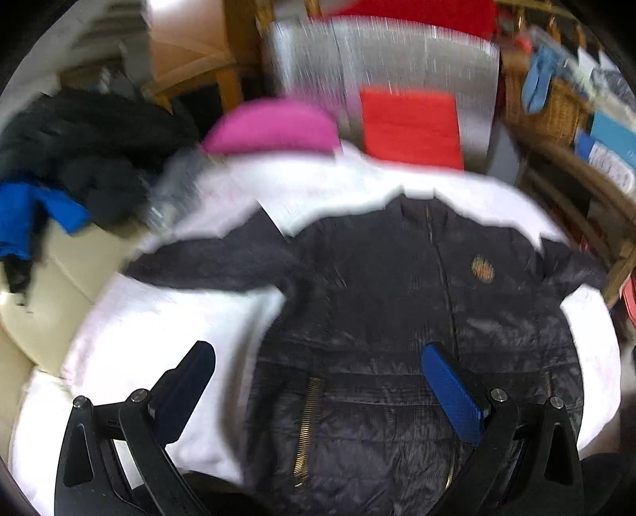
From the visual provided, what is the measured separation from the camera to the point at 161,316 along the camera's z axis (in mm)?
365

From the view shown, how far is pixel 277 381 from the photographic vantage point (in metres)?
0.263

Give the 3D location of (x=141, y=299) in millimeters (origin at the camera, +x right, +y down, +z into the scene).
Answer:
(-360, 55, 401)

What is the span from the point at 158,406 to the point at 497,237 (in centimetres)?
55.1

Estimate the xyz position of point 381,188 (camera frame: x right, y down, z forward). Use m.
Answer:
(0.172, -0.225, 0.612)

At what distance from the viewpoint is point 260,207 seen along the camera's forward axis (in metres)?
0.427

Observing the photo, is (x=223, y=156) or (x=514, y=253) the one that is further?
(x=223, y=156)

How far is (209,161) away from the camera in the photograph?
635mm

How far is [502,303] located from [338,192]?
478 millimetres

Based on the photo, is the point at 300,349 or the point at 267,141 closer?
the point at 300,349

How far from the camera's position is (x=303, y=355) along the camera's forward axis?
286 mm

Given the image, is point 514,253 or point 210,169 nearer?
point 514,253

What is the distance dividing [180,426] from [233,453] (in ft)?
0.708

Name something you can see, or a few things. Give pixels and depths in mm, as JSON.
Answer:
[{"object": "white sheet", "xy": [179, 326], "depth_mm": 347}, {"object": "dark navy puffer jacket", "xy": [398, 318], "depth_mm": 311}]

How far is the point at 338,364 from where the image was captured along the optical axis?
27.7 cm

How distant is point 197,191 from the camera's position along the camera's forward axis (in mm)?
631

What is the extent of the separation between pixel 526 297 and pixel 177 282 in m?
0.618

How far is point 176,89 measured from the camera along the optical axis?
65.0 centimetres
